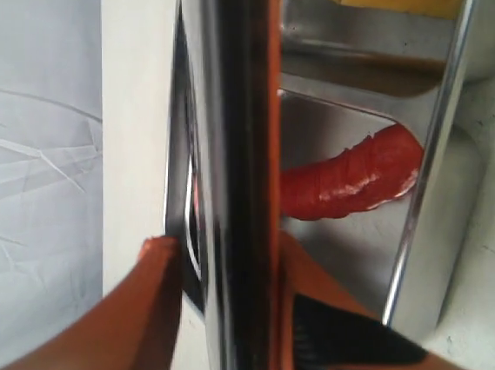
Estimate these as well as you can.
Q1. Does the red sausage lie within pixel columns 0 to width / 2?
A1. no

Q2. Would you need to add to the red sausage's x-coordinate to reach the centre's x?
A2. no

